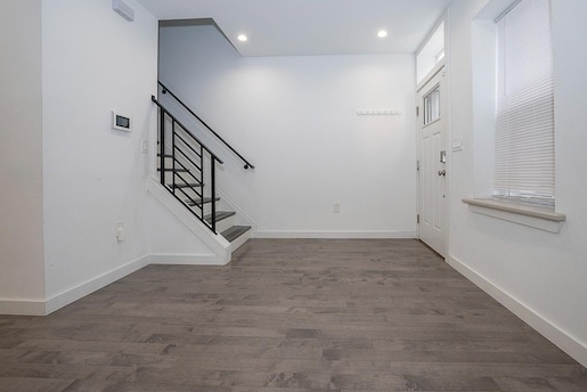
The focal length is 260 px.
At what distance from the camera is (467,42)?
2.13 metres

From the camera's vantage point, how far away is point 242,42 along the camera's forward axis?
3.54 metres

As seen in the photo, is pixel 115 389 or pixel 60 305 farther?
pixel 60 305

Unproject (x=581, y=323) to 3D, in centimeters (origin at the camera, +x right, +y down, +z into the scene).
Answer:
(146, 64, 122)

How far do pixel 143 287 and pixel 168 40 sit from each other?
3.69m

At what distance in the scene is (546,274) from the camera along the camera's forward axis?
1.42 meters

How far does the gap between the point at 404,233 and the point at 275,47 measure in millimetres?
3284

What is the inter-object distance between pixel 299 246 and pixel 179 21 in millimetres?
3145

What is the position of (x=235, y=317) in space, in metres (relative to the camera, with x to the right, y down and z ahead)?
(-0.36, 0.80, 1.88)

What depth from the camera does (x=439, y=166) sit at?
9.54ft

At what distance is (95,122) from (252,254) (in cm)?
201

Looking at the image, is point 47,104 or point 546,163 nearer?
point 546,163

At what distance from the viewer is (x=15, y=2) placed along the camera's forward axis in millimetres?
1937

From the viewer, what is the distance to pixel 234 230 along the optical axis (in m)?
3.83

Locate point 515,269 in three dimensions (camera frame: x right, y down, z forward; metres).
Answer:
(1.54, 0.50, 1.68)

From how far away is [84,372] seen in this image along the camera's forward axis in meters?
1.45

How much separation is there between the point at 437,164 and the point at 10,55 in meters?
3.86

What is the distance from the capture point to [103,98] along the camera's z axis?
245cm

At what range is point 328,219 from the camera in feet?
13.1

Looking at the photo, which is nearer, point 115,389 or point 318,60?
point 115,389

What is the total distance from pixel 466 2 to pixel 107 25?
328 cm

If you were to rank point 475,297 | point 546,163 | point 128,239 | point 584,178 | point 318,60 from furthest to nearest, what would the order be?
point 318,60
point 128,239
point 475,297
point 546,163
point 584,178

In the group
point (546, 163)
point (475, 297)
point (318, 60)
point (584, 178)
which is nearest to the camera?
point (584, 178)
